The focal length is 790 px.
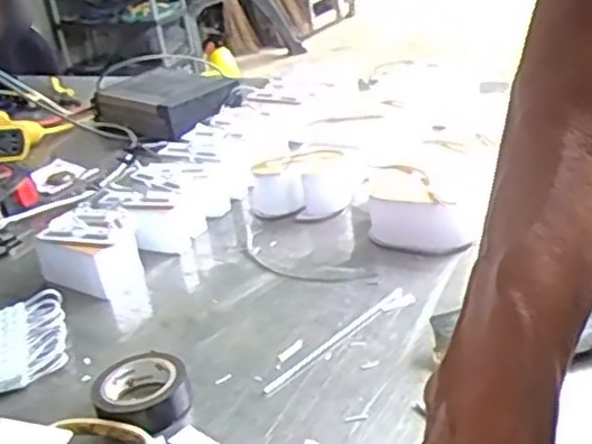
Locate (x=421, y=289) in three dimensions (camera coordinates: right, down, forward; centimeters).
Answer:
(9.2, 5.0, 58.0)

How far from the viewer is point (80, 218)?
0.656 meters

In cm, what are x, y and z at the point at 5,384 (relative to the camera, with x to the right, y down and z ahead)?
(-19.7, 11.0, 53.0)

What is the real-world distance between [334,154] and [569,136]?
40.9cm

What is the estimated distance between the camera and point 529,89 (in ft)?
1.090

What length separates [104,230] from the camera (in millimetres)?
639

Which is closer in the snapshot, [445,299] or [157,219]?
[445,299]

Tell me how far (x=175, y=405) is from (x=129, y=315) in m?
0.143

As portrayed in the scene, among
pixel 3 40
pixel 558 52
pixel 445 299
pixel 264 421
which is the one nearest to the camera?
pixel 558 52

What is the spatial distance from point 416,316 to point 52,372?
25.8 cm

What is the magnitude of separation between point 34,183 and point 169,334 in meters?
0.345

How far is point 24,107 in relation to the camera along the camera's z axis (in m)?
1.143

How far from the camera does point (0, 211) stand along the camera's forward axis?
76.7 cm

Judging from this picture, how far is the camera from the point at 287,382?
1.657 ft

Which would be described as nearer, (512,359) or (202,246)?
(512,359)

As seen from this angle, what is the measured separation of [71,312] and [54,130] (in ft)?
1.649

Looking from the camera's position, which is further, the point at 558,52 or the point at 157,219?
the point at 157,219

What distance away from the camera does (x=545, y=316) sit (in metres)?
0.287

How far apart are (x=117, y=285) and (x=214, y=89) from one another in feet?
1.346

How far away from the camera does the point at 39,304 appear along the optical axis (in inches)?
23.97

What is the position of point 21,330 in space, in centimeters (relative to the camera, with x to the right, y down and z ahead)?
(-20.5, 8.1, 58.6)

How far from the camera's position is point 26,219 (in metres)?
0.776

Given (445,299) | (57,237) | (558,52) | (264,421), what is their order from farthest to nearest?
1. (57,237)
2. (445,299)
3. (264,421)
4. (558,52)
